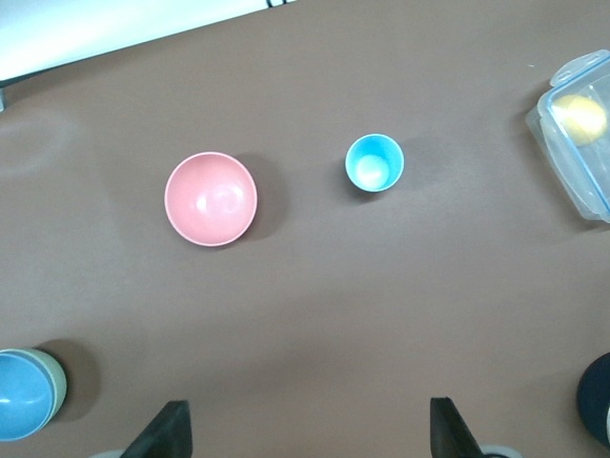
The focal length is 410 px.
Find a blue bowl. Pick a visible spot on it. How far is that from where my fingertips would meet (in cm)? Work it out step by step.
Where the fingertips would meet: at (312, 402), depth ~ 16.4 cm
Blue bowl: at (26, 392), depth ~ 63.0 cm
Forward = object depth - fingertip depth = 63.0 - 16.4 = 46.6 cm
Right of the fingertips ~ -47.8 cm
Down from the fingertips ~ 15.6 cm
Distance = sqrt(forward**2 + right**2 + down**2) = sqrt(46.6**2 + (-47.8)**2 + 15.6**2) = 68.6 cm
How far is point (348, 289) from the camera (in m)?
0.635
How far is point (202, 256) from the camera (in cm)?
64.4
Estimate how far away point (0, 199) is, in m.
0.657
